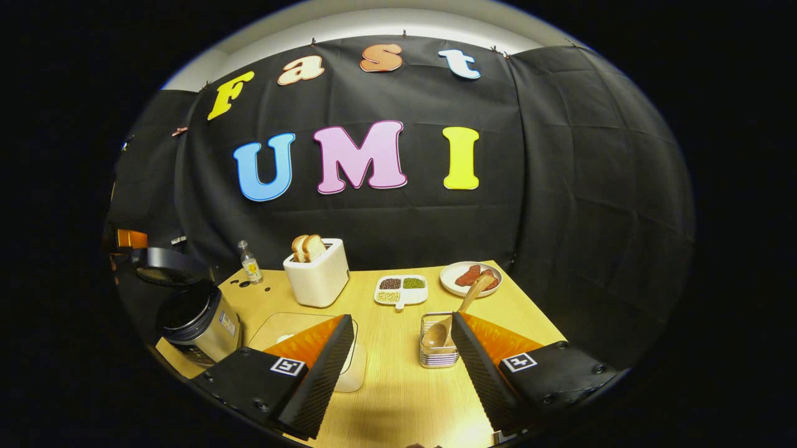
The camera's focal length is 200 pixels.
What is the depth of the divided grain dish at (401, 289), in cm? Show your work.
True span ≈ 16.4 cm
Edges: (374, 293), (428, 291)
Apparent span = √((428 - 374)² + (293 - 291)²) = 54 px
Depth = focal length · true span / apparent span = 200 · 16.4 / 54 = 60.7 cm
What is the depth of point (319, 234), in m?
0.796
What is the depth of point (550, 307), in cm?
71.1
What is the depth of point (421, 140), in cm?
74.7
